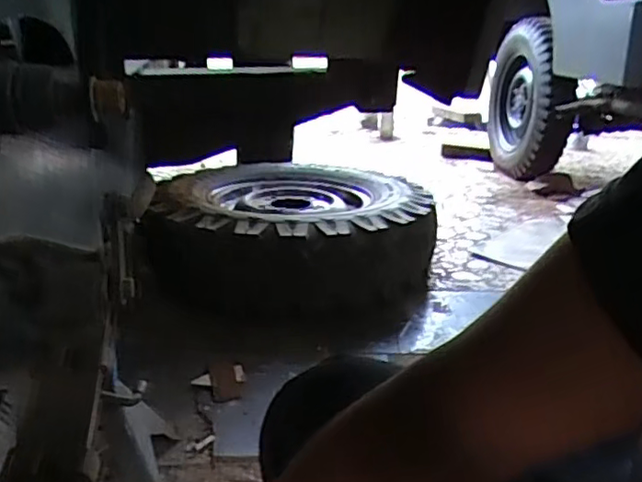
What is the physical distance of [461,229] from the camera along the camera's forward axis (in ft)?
6.216

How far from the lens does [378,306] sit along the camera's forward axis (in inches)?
54.48

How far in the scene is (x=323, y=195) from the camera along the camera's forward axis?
1.612m

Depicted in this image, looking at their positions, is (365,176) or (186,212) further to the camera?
(365,176)

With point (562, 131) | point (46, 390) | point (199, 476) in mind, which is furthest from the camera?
point (562, 131)

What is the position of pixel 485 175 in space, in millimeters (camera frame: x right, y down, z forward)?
(674, -270, 2507)

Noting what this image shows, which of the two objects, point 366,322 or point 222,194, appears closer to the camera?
point 366,322

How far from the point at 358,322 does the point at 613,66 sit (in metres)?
1.099

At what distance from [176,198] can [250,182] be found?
10.75 inches

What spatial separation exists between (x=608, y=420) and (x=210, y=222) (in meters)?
1.074

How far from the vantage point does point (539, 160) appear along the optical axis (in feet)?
7.546

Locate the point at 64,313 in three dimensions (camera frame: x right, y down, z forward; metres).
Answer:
(-0.267, 0.075, 0.636)

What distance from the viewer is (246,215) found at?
129.6cm

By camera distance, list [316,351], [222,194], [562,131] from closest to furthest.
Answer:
[316,351] < [222,194] < [562,131]

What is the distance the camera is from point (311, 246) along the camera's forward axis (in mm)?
1255

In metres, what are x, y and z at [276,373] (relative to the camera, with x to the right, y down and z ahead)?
(-0.082, 0.243, 1.117)

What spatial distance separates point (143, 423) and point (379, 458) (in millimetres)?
701

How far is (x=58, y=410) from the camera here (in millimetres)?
586

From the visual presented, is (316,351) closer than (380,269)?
Yes

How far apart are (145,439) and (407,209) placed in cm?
78.1

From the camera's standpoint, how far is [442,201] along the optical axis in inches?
84.61

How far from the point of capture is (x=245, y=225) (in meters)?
1.264

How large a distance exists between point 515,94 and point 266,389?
1769 millimetres
